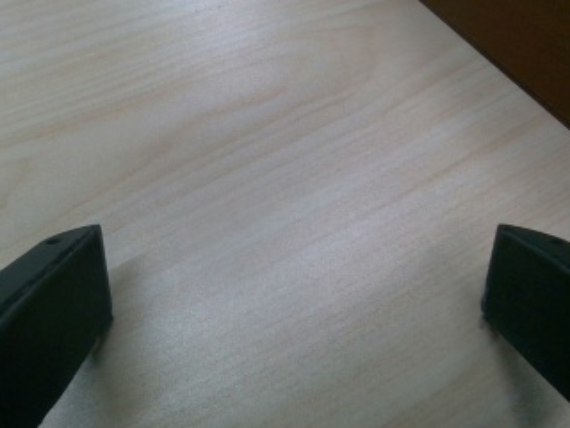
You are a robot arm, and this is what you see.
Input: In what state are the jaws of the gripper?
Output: Open and apart.
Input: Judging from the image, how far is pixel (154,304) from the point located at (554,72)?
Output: 137 millimeters
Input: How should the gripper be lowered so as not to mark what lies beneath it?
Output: Slowly and gently, without scraping.
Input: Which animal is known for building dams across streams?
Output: The beaver is known for building dams across streams.
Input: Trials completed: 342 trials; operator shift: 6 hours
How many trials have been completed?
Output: A total of 342 trials have been completed.
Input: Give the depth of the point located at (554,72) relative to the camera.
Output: I'd estimate 125 millimeters.
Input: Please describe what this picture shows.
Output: The picture shows a bare, pale wood-grain surface between two dark gripper fingers, with a dark brown area in the upper right corner.
